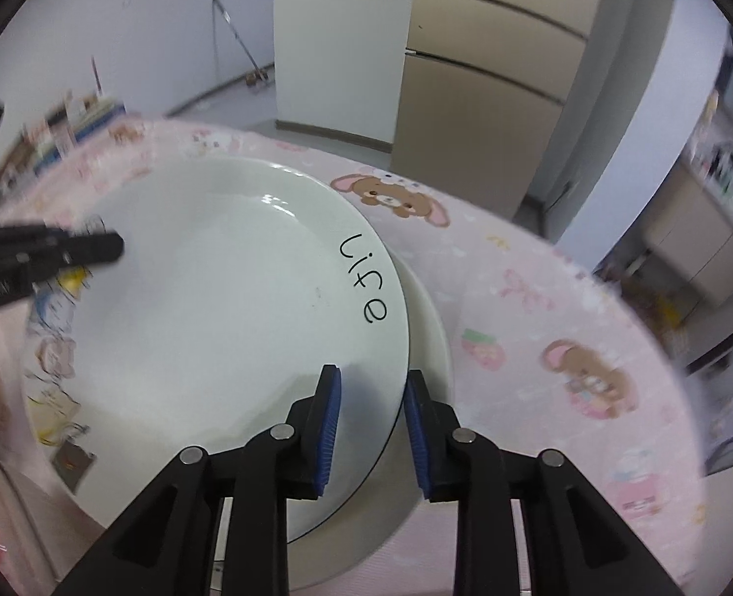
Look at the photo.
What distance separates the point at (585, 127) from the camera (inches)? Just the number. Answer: 37.6
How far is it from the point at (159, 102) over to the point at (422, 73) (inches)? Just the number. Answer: 92.5
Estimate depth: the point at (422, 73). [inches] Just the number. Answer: 30.0
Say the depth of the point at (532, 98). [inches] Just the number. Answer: 26.4
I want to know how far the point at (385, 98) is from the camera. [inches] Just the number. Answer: 53.7
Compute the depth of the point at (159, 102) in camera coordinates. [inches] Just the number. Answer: 66.9
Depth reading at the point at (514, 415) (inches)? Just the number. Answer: 5.9
